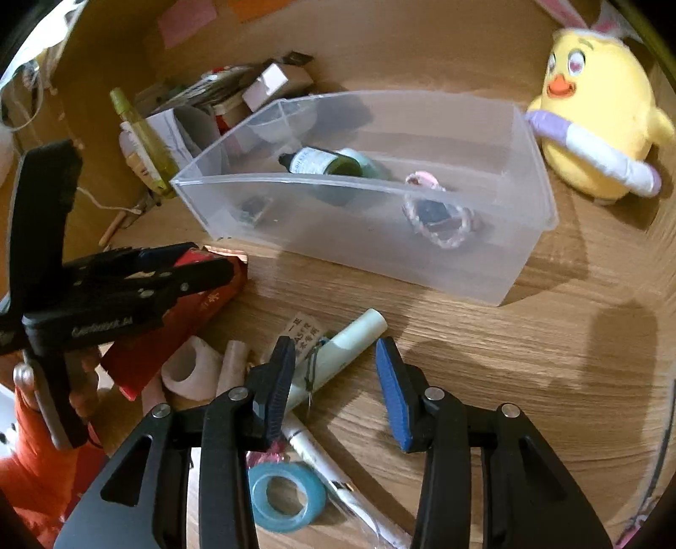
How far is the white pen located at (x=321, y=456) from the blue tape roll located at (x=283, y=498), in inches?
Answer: Looks like 1.5 inches.
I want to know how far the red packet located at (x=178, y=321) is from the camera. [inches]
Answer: I'd say 5.6 inches.
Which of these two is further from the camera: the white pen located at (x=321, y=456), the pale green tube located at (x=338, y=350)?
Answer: The pale green tube.
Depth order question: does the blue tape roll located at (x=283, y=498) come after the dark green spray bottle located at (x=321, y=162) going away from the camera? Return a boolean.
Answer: False
